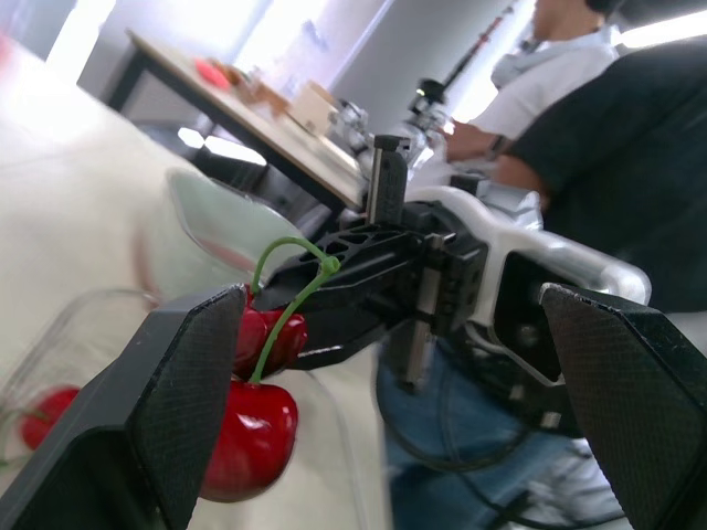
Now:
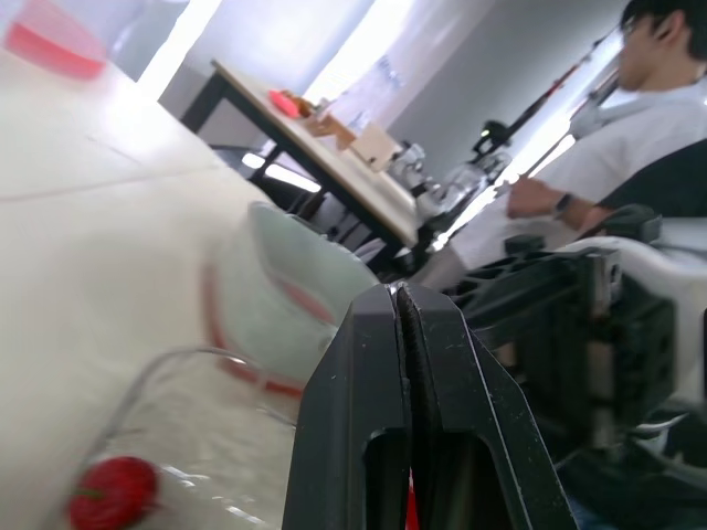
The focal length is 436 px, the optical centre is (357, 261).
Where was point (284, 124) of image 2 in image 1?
[213, 94]
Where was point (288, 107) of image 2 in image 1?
[217, 77]
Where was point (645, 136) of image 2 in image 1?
[557, 81]
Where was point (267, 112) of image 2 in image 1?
[194, 83]
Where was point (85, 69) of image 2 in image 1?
out of view
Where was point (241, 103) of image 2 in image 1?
[165, 75]
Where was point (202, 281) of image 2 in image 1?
[132, 248]
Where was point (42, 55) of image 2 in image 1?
out of view
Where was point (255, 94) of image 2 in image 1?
[180, 65]
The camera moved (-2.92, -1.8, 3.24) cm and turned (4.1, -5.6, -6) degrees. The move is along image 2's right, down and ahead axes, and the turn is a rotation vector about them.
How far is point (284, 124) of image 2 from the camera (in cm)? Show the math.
Same point in image 1: (213, 94)
Lens distortion: small
With the camera's turn undone = (213, 94) rotated by (-4.1, 5.6, 6) degrees = (277, 121)
Shift in x = 277 − 284 = -7 px, too small to triangulate
Depth by eye ≈ 122.4 cm
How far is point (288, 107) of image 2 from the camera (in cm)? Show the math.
Same point in image 1: (217, 77)
Lens distortion: small
With the camera's turn undone = (217, 77) rotated by (-4.1, 5.6, 6) degrees = (283, 106)
Shift in x = 283 − 288 = -5 px, too small to triangulate
Depth by eye ≈ 134.9 cm
